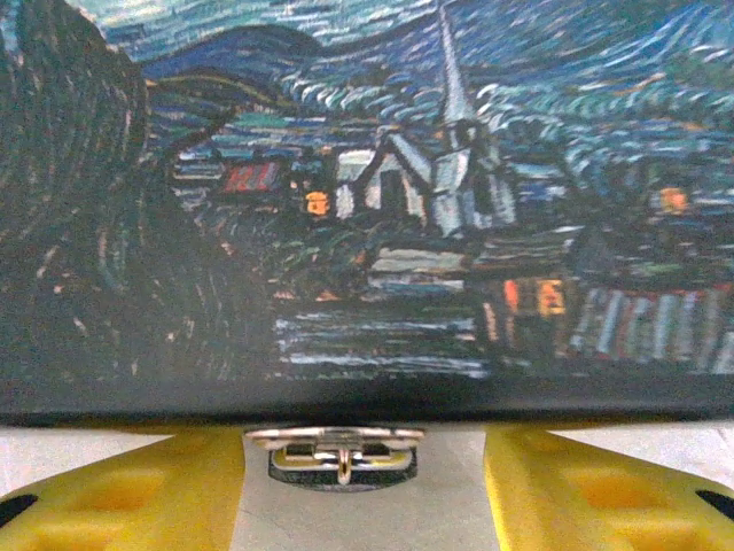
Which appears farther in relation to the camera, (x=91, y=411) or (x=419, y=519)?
(x=419, y=519)

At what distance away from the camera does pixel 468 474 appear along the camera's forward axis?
0.126 meters

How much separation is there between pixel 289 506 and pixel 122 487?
2.50 inches

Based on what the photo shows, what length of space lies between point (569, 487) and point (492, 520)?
0.223ft

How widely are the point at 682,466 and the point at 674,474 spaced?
7.7 centimetres

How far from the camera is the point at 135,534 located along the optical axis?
55 millimetres

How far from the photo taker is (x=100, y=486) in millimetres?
69

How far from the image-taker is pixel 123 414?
0.056 m

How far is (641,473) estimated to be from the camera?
0.068 m

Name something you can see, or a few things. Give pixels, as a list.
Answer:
- padlock [335,457]
- night-sky box [367,207]

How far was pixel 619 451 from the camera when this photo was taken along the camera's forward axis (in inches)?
5.04

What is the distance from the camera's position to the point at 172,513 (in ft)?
0.201

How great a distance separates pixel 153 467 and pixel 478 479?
90 millimetres

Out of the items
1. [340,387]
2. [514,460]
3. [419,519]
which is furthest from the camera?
[419,519]

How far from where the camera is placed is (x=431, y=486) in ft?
0.412

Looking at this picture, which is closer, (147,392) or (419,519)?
(147,392)

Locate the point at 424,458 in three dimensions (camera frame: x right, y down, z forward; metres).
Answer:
(0.018, 0.052, 0.128)

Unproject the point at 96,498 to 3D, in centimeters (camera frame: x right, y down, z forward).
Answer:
(-4.0, 3.4, 6.8)
